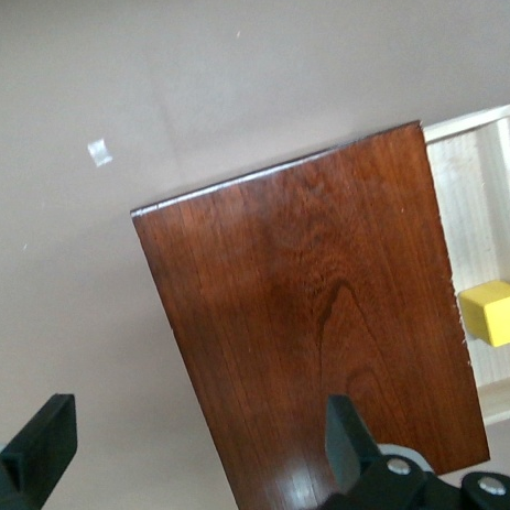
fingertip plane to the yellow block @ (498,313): 26.8cm
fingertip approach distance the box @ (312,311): 22.0cm
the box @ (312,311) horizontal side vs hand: right
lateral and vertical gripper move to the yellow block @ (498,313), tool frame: 28.9cm to the right, then 2.6cm down
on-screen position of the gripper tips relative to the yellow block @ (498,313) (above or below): below
